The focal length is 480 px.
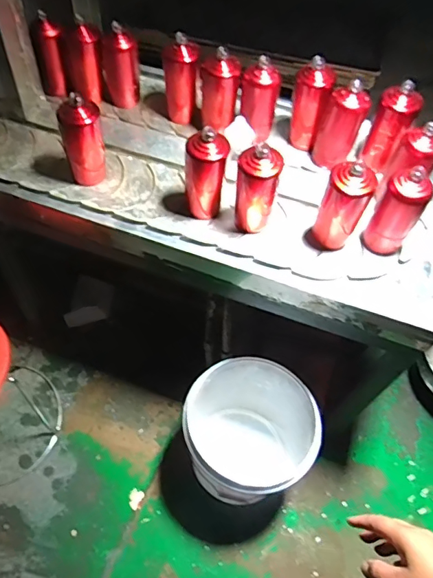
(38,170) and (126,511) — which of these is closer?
(38,170)

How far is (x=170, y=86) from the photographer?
3.733 feet

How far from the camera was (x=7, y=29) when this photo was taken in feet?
3.24

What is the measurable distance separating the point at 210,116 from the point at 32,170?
1.431 ft

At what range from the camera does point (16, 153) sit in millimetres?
1095

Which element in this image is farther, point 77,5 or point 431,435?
point 431,435

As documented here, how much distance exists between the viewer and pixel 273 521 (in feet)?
4.42

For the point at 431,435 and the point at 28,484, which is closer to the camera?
the point at 28,484

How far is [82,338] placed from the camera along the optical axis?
1628mm

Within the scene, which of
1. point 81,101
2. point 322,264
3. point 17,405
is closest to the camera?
point 81,101

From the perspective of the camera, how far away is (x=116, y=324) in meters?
1.66

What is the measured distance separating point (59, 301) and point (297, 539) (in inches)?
40.18

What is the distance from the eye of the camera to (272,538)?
1331 mm

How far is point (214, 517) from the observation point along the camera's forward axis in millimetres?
1349

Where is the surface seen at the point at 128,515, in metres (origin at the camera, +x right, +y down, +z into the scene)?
(-0.249, 0.637, 1.333)

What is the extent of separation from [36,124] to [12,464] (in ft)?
3.19

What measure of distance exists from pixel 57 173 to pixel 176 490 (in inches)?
36.63

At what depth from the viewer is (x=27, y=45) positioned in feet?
3.47

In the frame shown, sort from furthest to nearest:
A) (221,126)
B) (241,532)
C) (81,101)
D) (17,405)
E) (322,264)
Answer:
1. (17,405)
2. (241,532)
3. (221,126)
4. (322,264)
5. (81,101)

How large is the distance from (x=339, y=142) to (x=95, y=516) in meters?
1.17

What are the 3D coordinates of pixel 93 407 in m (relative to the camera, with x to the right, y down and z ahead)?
(-0.389, 0.369, 1.478)

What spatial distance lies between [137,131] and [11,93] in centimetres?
31.1

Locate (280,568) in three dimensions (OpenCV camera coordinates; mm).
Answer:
(168, 751, 1302)
